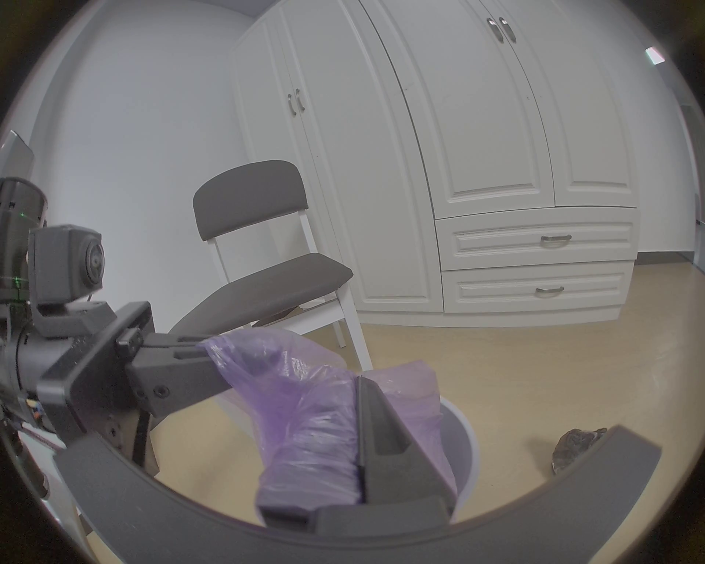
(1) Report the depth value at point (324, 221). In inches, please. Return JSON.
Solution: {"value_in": 30.8}
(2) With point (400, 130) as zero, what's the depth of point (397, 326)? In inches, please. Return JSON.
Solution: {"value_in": 14.1}
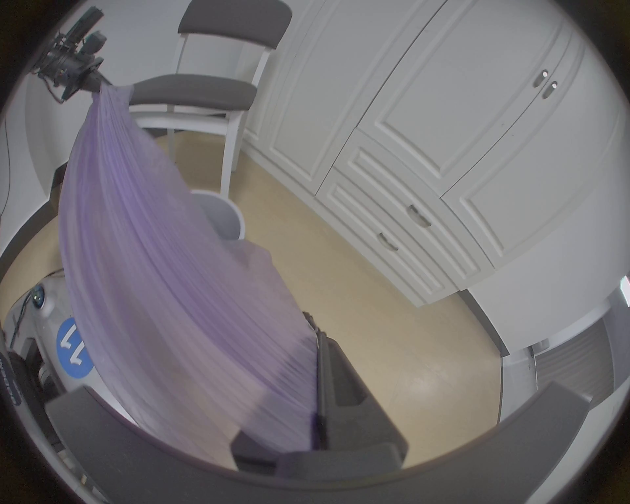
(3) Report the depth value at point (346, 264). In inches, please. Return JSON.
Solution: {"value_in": 30.1}
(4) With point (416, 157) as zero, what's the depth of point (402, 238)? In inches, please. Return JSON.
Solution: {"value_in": 7.5}
